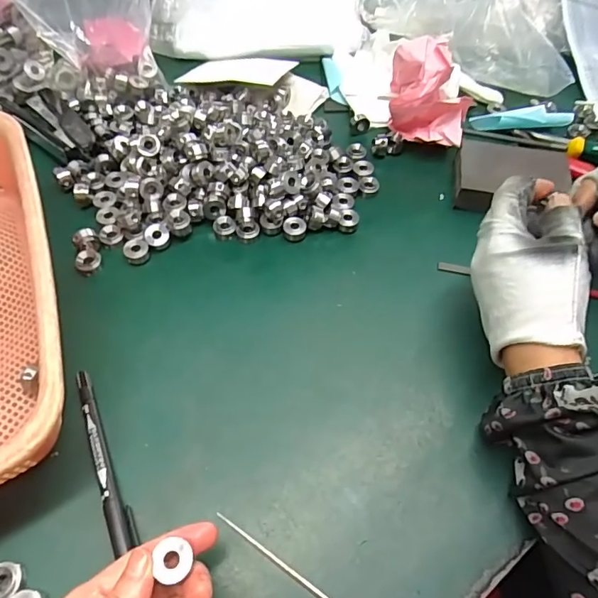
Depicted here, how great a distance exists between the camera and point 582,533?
24.5 cm

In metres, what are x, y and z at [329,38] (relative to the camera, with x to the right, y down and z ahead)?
(0.034, -0.295, 0.551)

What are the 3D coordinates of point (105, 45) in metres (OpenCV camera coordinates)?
(-0.188, -0.246, 0.471)

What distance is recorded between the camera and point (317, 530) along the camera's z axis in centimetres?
28.8

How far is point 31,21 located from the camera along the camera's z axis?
453 mm

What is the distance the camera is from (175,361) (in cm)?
34.7

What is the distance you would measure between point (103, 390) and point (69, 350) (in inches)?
1.64

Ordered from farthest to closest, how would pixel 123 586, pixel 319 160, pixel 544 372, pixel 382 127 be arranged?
pixel 382 127, pixel 319 160, pixel 544 372, pixel 123 586

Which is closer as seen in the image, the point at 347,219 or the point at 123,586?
the point at 123,586

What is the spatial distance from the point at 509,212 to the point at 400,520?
0.198m

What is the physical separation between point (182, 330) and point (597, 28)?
591 mm

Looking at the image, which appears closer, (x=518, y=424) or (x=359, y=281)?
(x=518, y=424)

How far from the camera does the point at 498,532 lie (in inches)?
11.38

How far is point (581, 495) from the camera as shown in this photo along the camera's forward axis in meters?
0.249

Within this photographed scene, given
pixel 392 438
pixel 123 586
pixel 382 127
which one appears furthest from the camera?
pixel 382 127

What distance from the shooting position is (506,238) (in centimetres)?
29.4

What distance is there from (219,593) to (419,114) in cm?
41.5

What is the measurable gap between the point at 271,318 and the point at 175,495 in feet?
0.458

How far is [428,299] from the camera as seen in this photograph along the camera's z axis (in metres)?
0.381

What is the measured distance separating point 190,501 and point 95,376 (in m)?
0.109

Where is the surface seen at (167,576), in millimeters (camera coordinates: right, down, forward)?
(-61, 129, 227)

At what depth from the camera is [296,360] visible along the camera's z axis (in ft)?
1.149

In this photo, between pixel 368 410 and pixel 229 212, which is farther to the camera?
pixel 229 212
